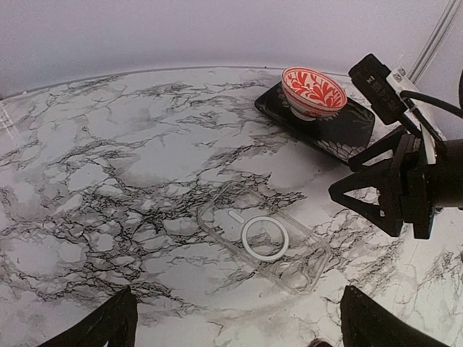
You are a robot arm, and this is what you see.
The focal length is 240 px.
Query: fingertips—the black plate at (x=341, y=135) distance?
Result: 0.373 metres.
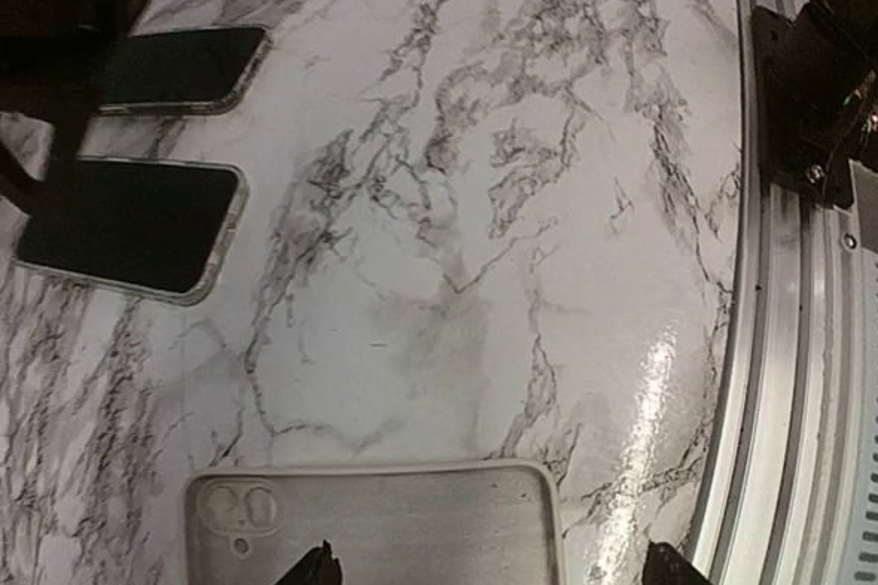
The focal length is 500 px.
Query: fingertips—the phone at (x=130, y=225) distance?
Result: 0.240 metres.
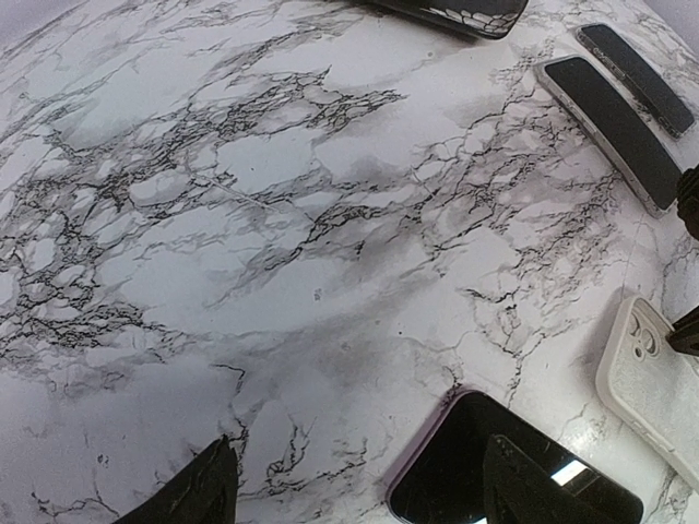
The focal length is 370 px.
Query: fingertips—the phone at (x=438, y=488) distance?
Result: 0.076 metres.
